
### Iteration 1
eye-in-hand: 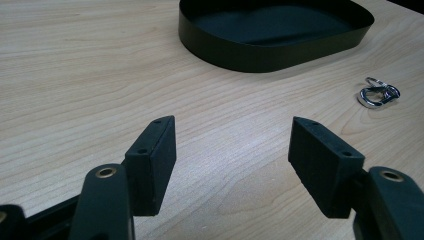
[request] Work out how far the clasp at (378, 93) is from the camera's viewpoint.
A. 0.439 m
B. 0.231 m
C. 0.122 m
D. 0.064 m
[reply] B

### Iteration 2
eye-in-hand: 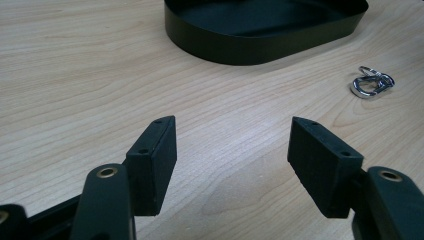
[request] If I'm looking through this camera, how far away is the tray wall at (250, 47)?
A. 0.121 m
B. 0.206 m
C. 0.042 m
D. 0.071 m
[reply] B
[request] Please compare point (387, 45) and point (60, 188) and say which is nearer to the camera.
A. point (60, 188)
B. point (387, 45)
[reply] A
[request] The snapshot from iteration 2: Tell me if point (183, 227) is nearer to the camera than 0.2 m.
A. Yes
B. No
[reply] A

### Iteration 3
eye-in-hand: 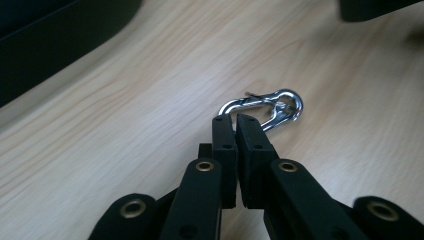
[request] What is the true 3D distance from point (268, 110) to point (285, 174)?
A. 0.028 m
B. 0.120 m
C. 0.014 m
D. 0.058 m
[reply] D
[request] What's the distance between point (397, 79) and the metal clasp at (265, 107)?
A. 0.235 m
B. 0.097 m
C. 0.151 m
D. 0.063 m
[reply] B
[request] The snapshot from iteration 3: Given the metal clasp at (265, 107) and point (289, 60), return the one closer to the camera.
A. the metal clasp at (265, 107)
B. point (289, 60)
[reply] A
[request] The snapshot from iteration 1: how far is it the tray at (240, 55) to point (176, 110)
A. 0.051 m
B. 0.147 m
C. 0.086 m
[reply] C
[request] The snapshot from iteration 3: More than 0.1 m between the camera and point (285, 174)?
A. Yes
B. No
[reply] B
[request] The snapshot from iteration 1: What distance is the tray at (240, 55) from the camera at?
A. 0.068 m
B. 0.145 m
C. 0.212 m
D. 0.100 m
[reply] C
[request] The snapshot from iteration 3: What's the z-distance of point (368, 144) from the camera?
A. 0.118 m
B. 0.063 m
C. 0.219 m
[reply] A
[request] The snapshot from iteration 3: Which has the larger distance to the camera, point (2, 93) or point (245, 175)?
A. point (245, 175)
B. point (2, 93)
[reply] B
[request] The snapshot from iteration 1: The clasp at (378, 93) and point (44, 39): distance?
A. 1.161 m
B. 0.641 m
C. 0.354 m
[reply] C
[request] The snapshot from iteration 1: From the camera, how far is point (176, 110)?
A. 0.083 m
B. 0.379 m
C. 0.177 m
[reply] C
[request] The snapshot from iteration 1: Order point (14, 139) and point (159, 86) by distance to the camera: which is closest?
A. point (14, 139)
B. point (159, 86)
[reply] A
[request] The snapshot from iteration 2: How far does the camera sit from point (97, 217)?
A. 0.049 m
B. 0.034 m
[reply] A
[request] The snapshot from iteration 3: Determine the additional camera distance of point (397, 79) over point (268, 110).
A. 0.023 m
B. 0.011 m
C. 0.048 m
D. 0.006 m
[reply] A
